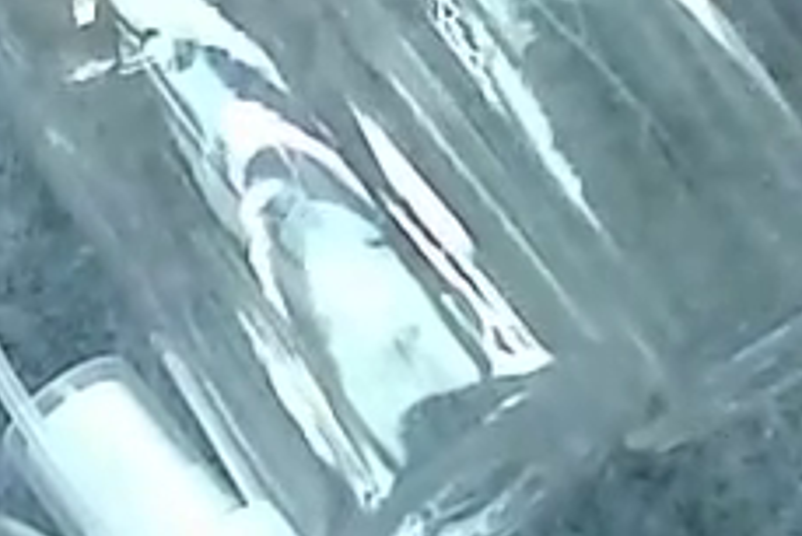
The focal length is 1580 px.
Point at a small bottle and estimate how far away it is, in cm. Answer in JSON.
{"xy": [397, 373], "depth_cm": 19.2}
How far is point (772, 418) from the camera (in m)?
0.19
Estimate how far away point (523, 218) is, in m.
0.20
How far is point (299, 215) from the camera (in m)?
0.20
